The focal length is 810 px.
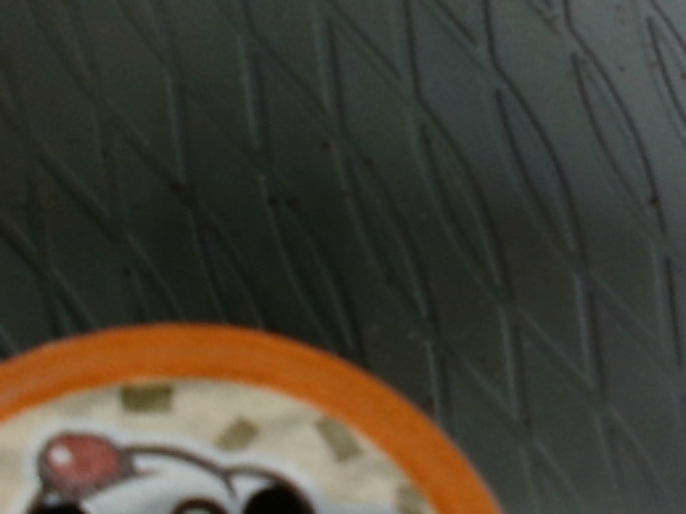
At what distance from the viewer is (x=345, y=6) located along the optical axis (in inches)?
3.90

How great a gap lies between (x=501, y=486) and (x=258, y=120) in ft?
0.178

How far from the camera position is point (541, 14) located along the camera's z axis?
0.100 meters

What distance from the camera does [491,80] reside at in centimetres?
10.0

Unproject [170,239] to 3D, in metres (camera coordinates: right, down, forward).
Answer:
(-0.021, -0.002, 0.099)

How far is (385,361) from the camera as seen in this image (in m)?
0.100

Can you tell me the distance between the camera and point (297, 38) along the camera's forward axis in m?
0.099

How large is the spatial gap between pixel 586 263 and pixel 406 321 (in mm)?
23

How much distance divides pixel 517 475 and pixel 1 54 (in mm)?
81

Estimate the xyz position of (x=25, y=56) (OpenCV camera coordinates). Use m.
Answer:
(-0.038, -0.024, 0.099)

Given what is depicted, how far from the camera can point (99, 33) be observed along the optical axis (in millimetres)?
99

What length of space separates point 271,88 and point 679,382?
0.203 ft

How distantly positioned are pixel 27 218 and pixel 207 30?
0.032 meters

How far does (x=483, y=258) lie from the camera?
0.328 feet

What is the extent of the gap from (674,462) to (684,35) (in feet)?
0.171

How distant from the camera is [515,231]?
0.100 metres

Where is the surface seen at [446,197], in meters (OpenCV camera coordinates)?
(0.013, -0.007, 0.100)

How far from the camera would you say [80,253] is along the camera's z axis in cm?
9.9
